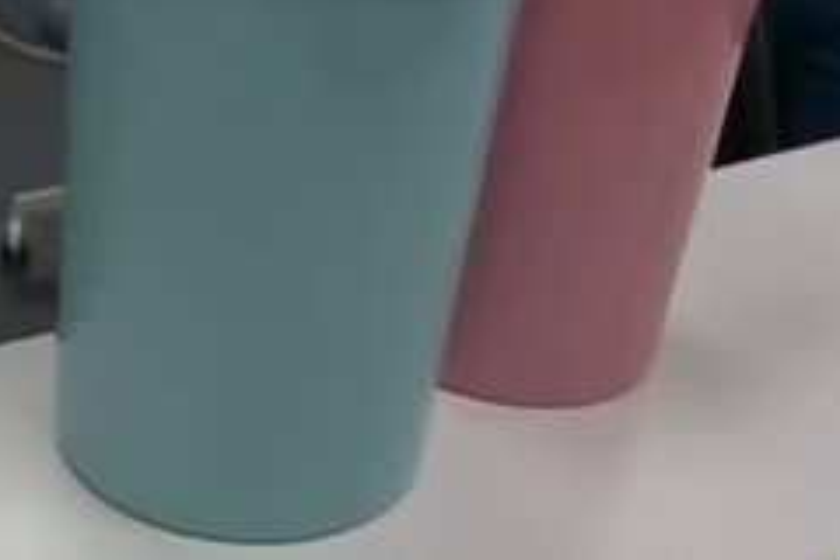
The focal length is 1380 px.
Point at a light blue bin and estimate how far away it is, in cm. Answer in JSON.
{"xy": [278, 145], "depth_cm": 39.8}
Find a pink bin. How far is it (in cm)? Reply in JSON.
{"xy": [638, 5], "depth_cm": 49.7}
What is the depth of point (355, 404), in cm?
45.5
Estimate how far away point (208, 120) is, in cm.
39.6
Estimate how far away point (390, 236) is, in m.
0.428
